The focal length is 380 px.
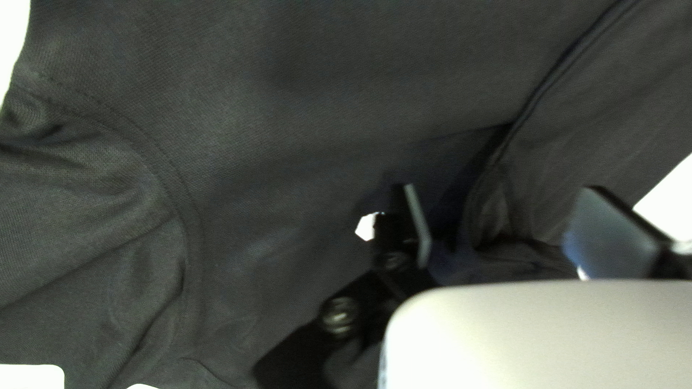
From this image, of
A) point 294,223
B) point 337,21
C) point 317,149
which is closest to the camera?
point 337,21

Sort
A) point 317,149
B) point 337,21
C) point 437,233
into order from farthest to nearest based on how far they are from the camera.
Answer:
1. point 437,233
2. point 317,149
3. point 337,21

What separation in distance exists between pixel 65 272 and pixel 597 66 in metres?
0.263

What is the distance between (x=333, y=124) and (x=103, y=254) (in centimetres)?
12.4

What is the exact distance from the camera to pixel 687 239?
350 mm

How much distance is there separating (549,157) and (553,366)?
0.583ft

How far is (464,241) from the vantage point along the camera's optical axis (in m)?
0.214

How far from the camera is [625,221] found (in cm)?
12.0

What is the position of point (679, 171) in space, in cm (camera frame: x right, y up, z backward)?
(23.9, 1.7, -26.6)

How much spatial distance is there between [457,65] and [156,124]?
119 millimetres

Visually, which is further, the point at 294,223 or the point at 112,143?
the point at 294,223

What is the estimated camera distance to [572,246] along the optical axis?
0.147 metres

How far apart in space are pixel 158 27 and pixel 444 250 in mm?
177

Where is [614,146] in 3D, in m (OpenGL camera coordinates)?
(0.158, 0.029, -0.218)

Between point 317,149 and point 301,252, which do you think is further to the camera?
point 301,252

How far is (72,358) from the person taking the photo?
0.215 meters

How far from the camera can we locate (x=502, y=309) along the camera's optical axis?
0.236 feet

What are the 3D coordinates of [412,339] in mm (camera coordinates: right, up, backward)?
(13, -26, -68)

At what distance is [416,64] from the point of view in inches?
5.91

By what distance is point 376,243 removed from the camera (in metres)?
0.128

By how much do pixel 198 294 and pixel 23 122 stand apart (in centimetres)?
12.2

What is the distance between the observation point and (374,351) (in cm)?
10.4

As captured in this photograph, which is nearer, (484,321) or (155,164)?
(484,321)
